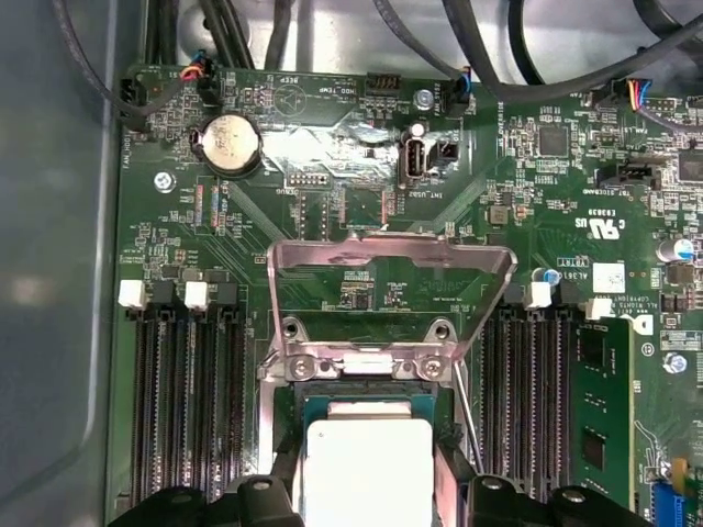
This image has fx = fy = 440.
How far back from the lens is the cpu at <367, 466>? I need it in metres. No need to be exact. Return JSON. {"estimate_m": 0.15}
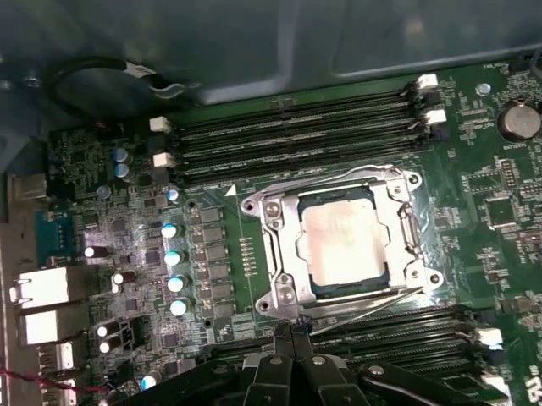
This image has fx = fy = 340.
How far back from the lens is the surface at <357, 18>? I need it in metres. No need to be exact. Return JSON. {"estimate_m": 0.15}
